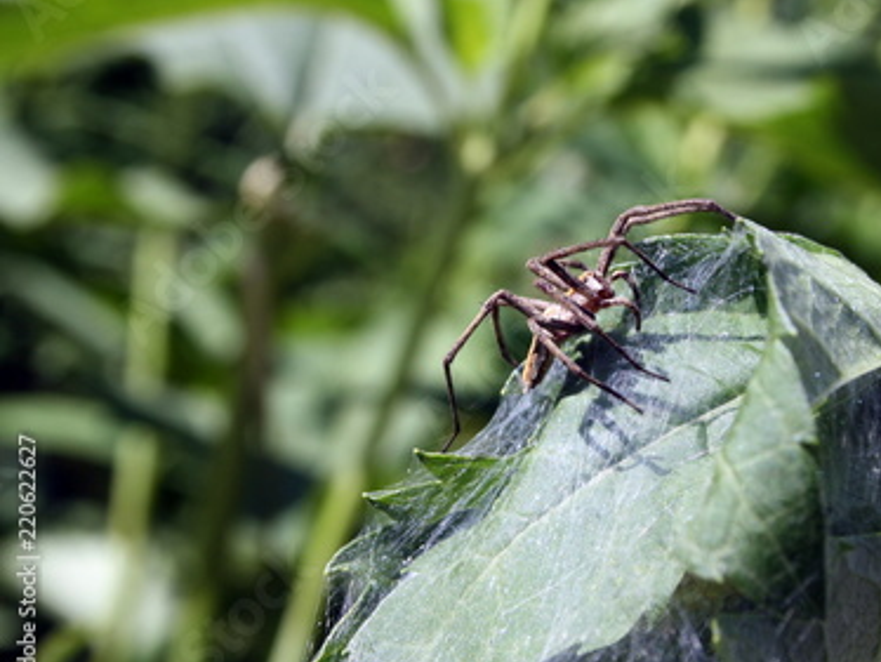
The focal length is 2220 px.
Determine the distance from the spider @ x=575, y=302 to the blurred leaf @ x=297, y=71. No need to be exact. 283 mm
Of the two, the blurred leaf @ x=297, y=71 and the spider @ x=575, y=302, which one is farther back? The blurred leaf
